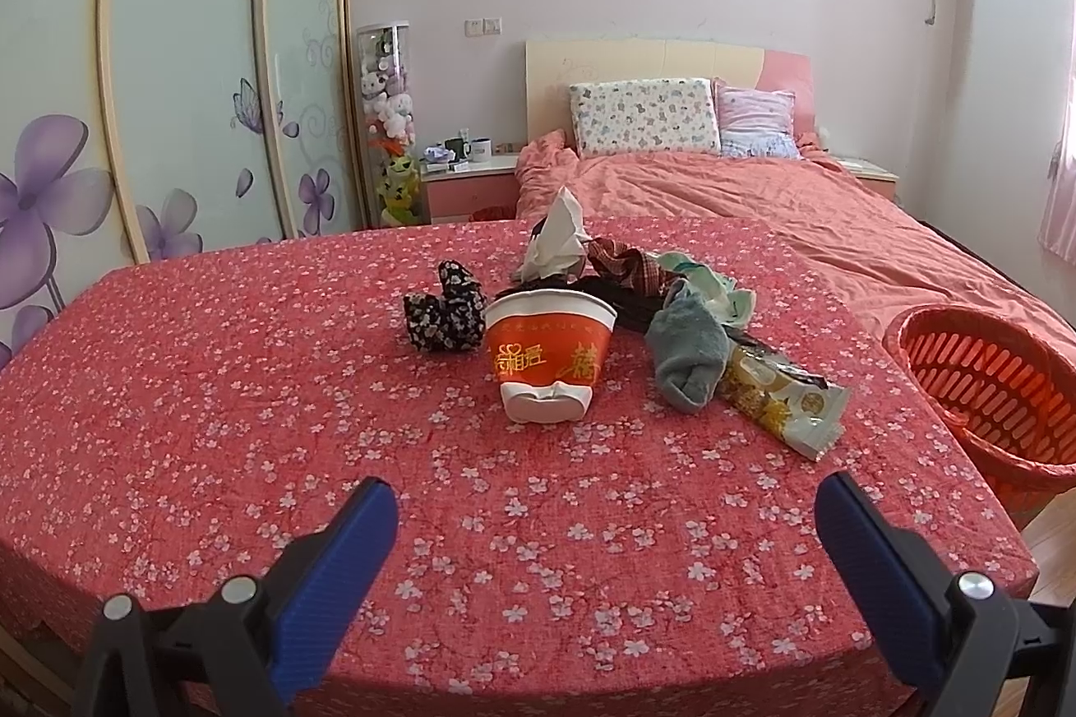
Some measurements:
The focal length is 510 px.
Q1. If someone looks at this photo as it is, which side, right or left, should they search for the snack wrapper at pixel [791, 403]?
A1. right

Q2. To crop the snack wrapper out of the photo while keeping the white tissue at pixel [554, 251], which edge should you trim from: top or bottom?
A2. bottom

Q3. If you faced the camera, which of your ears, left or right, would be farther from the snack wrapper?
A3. right

